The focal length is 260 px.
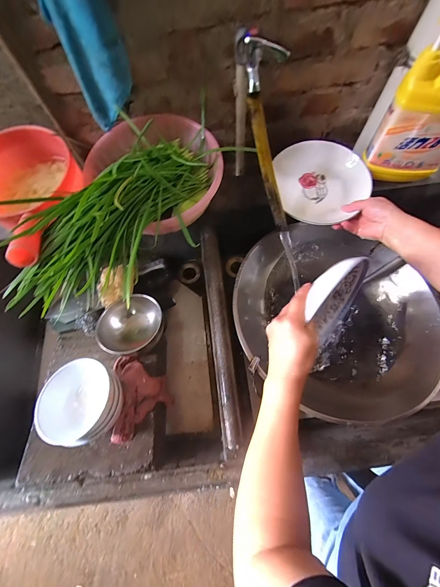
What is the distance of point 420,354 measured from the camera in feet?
1.71

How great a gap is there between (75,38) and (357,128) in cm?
64.2

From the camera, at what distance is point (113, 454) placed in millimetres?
403

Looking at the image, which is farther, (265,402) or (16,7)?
(16,7)

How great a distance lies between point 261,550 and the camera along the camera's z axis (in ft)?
0.74

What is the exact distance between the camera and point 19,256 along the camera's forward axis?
37.0cm

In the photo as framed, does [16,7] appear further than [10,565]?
No

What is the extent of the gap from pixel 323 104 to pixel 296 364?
608mm

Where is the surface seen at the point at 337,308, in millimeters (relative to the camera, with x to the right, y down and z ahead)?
(227, 29, 497)

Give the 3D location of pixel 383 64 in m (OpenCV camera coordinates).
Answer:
(0.346, -0.483, 0.545)

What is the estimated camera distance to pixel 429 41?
41.2 centimetres

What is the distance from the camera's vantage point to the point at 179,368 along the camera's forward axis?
1.900 feet

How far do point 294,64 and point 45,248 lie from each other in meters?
0.57

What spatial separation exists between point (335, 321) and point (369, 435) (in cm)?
19.6

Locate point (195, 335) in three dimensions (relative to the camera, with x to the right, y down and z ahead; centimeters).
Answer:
(-5.8, 10.0, 61.6)

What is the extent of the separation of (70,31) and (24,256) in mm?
345

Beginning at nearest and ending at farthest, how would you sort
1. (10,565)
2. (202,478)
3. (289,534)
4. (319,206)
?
(289,534) < (202,478) < (319,206) < (10,565)

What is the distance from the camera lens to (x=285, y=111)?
1.953 feet

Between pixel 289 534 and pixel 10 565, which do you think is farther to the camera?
pixel 10 565

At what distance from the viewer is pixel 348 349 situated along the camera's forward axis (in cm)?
54.5

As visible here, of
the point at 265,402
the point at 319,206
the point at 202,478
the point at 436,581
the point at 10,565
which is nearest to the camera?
the point at 436,581

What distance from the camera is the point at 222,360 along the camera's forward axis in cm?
44.6

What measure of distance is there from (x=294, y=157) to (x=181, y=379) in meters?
0.53
